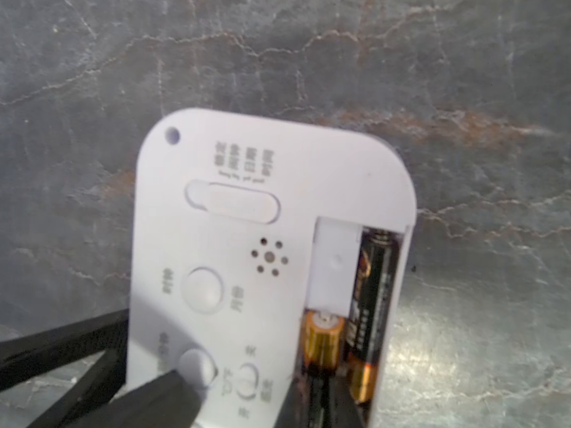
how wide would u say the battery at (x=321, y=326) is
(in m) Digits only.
0.010
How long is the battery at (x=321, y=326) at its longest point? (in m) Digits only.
0.015
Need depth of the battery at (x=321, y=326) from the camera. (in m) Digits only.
0.090
